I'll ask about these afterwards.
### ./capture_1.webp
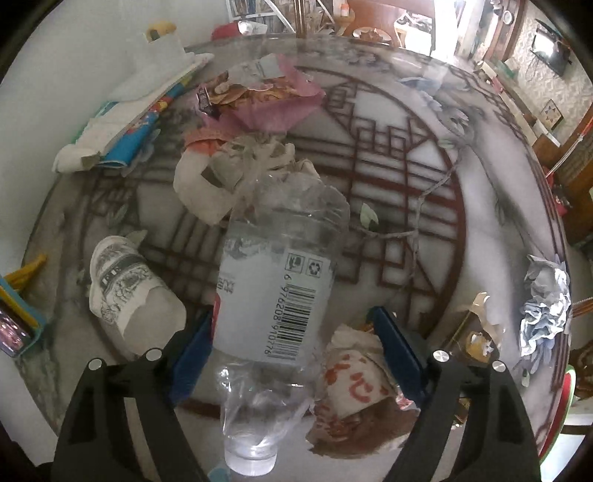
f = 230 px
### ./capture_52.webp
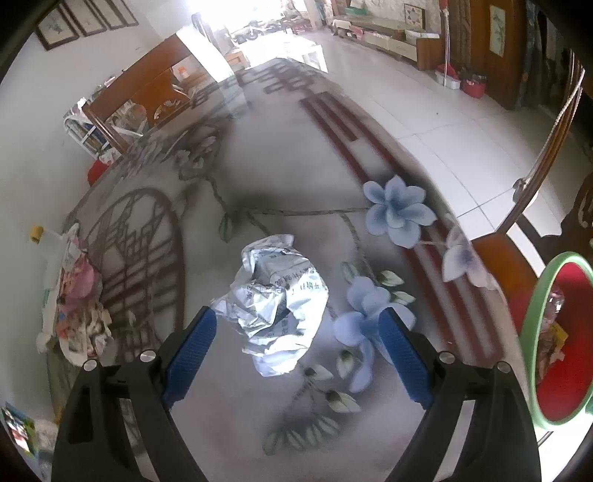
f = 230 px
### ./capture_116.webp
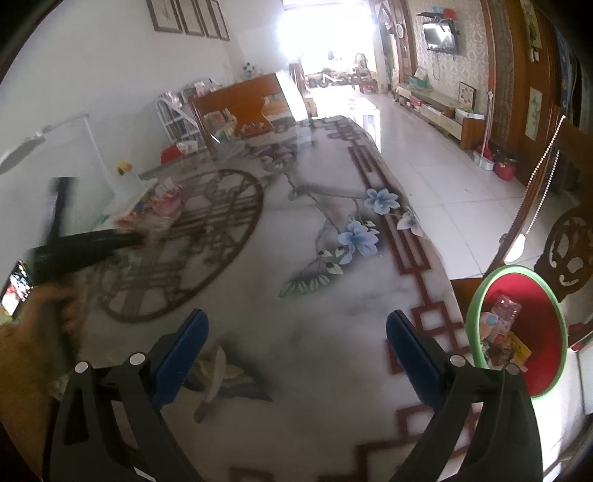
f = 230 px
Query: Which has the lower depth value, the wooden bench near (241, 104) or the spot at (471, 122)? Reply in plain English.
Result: Weighing the wooden bench near (241, 104) against the spot at (471, 122) for camera distance, the nearer is the wooden bench near (241, 104).
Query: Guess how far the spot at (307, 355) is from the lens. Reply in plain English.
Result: The camera is separated from the spot at (307, 355) by 20.6cm.
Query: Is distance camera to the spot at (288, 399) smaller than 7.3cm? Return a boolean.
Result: false
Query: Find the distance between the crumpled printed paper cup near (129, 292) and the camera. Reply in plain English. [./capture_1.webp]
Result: Judging by eye, the crumpled printed paper cup near (129, 292) is 10.5cm from the camera.
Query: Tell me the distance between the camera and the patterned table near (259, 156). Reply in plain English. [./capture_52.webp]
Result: Judging by eye, the patterned table near (259, 156) is 23.3cm from the camera.
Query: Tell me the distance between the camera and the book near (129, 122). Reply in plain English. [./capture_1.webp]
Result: The range from the camera to the book near (129, 122) is 20.5cm.
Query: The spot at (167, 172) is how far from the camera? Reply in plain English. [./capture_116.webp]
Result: The distance between the lens and the spot at (167, 172) is 66.2cm.
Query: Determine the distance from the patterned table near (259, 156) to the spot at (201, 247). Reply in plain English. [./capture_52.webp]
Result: The real-world distance between the patterned table near (259, 156) and the spot at (201, 247) is approximately 11.6cm.
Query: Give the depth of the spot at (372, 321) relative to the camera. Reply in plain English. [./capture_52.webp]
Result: The image puts the spot at (372, 321) at a depth of 13.7cm.
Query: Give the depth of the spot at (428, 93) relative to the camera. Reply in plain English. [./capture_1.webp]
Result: The distance from the camera to the spot at (428, 93) comes out to 23.5cm.
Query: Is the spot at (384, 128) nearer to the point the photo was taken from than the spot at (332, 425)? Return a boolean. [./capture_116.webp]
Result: false
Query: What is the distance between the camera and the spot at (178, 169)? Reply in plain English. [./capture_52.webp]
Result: In camera coordinates, the spot at (178, 169) has a depth of 28.0cm.
